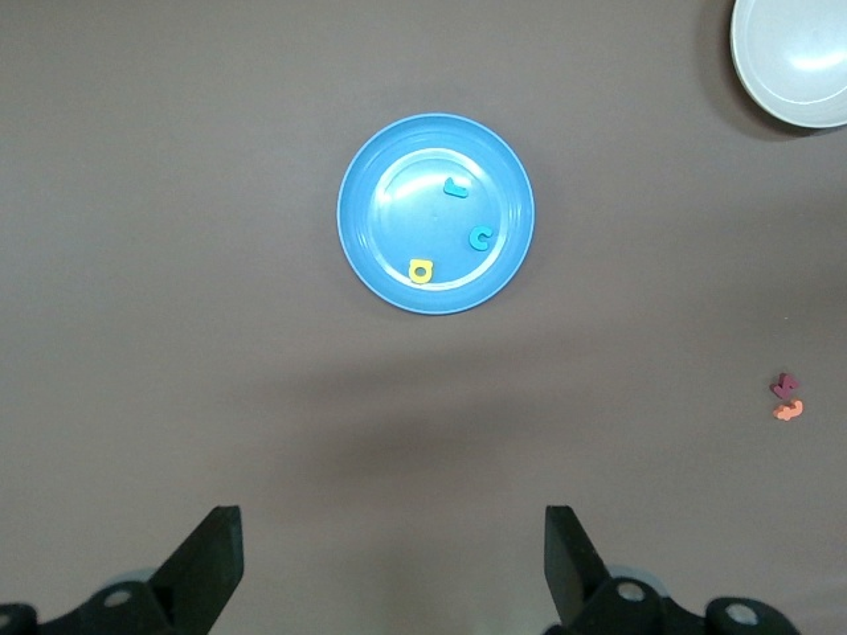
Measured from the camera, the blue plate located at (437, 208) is 20.9 inches away.
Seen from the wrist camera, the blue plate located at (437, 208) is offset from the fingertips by 0.8 inches right.
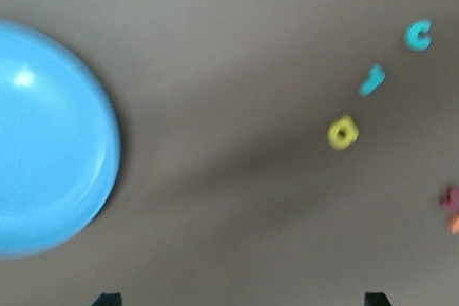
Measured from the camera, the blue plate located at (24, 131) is 13.9 inches away.
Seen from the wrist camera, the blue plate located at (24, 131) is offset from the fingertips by 8.0 inches left.
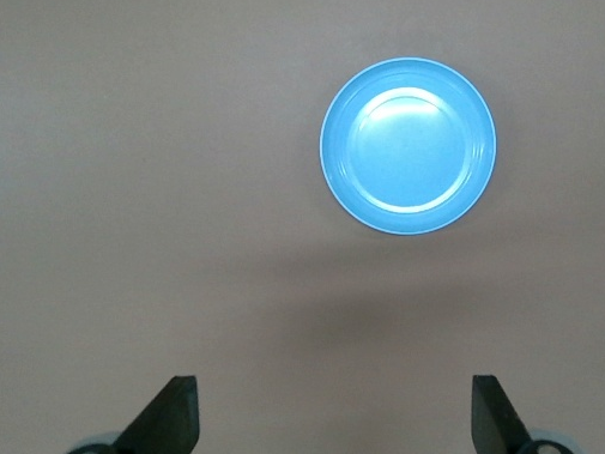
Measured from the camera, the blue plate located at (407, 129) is 21.2 inches away.
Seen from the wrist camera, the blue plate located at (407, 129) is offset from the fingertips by 2.3 inches right.
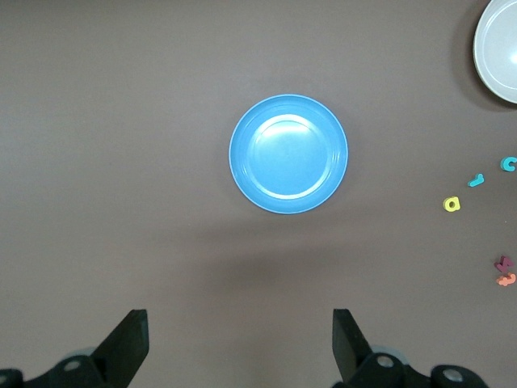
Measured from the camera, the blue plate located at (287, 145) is 21.2 inches away.
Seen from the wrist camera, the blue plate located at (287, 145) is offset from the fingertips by 2.2 inches right.
